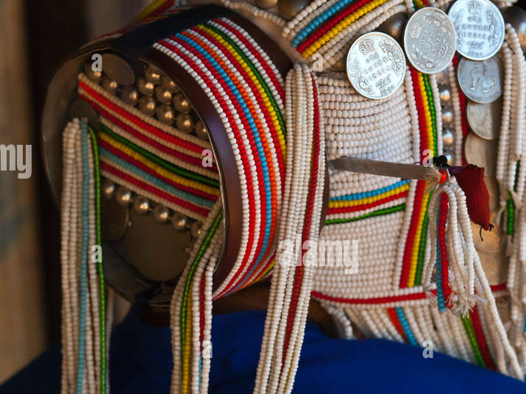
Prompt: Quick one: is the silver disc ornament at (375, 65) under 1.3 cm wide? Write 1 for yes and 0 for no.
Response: 0

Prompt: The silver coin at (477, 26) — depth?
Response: Approx. 69.6 cm.

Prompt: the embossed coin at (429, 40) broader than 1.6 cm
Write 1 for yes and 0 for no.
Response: 1

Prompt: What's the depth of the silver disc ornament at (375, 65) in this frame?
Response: Approx. 67.4 cm.

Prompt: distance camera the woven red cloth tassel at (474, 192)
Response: Approx. 65.5 cm.

